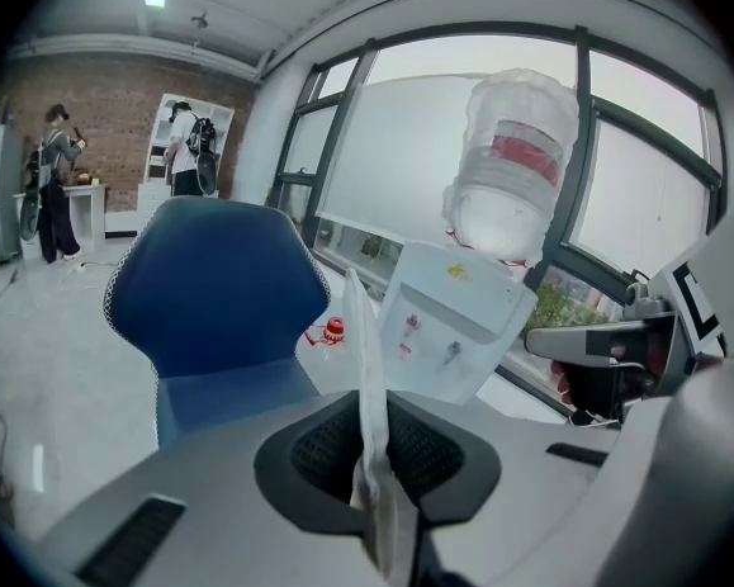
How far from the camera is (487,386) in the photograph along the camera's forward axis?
0.78 meters

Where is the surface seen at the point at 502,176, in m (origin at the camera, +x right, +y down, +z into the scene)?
(0.282, -0.245, 0.314)

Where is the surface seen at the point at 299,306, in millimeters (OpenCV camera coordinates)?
(-164, 31, 454)

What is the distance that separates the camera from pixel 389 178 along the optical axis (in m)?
1.24

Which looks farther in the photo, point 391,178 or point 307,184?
point 307,184

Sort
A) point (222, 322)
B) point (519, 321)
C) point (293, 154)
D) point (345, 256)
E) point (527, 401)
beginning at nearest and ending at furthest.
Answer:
point (519, 321) < point (222, 322) < point (527, 401) < point (345, 256) < point (293, 154)

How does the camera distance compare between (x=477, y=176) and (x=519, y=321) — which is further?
(x=477, y=176)

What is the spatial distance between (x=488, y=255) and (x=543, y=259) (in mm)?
571

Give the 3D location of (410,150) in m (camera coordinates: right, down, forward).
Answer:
(0.288, -0.972, 1.108)

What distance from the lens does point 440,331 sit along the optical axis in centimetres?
43.7

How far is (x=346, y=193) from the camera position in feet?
4.90

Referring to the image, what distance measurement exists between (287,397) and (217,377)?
0.18 metres

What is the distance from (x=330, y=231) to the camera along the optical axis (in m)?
1.74

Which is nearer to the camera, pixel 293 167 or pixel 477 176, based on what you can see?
pixel 477 176

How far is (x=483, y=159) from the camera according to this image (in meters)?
0.34

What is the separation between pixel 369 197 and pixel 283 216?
3.639 feet

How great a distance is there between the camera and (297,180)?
1.83 metres

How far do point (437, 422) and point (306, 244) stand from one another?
74.73 inches

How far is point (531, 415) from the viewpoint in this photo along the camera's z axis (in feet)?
2.05

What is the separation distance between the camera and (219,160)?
2.03 m

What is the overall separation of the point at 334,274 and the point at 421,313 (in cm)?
112.8

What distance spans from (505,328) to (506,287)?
81 mm

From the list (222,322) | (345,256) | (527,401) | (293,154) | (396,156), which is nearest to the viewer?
(222,322)
